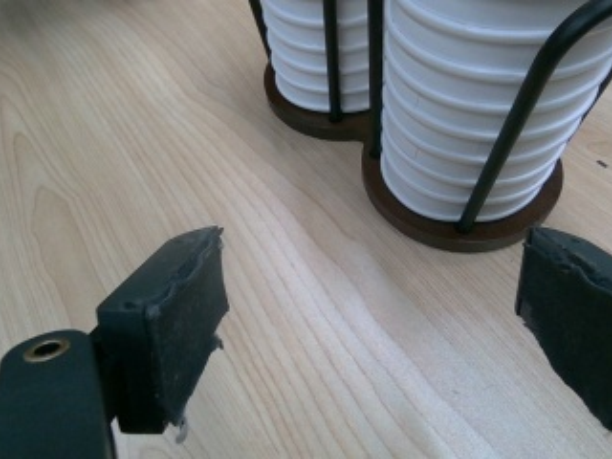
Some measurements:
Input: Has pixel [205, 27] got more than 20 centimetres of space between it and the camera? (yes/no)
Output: yes
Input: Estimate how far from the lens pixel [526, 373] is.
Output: ~17.0 centimetres
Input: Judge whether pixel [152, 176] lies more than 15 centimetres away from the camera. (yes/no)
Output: yes
